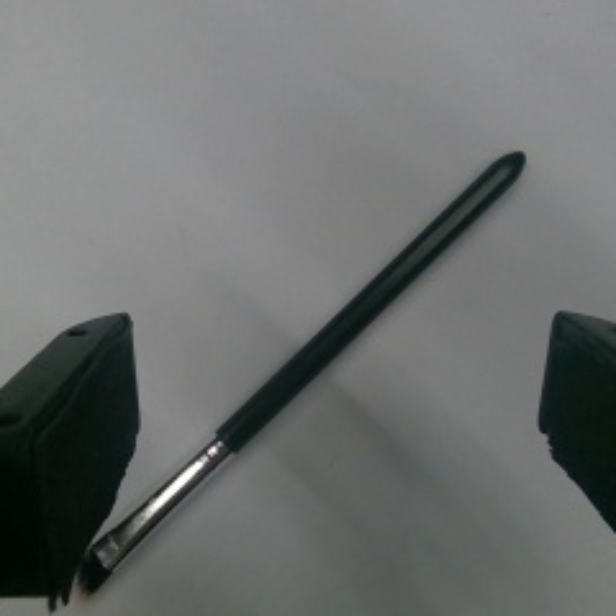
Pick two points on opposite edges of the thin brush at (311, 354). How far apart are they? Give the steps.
Actual size ≈ 15.3 cm
Edge pixels: (81, 579), (521, 151)
Apparent size = √((521 − 81)² + (579 − 151)²) = 614 px
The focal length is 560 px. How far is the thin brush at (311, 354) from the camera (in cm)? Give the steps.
Distance = focal length × actual size / apparent size = 560 × 15.3 / 614 = 14.0 cm
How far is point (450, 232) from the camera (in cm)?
14.0
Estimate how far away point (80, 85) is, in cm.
14.8
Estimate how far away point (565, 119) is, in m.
0.146
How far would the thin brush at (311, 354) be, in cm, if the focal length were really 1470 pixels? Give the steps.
Distance = focal length × actual size / apparent size = 1470 × 15.3 / 614 = 36.6 cm
